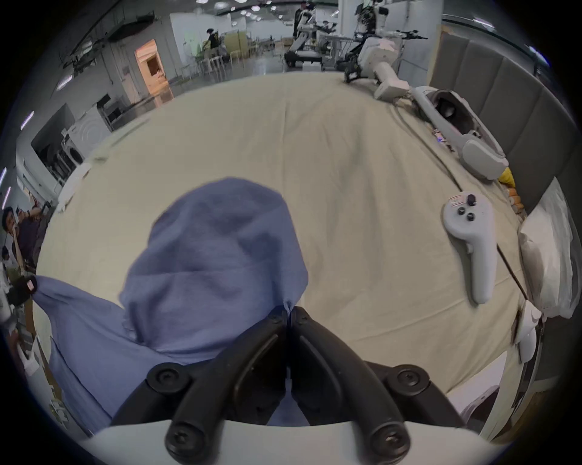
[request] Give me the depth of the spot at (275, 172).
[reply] 7.3 inches
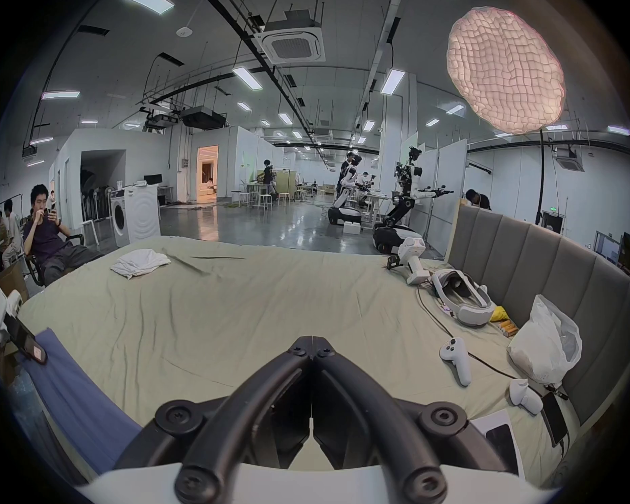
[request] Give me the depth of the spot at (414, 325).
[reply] 18.4 inches
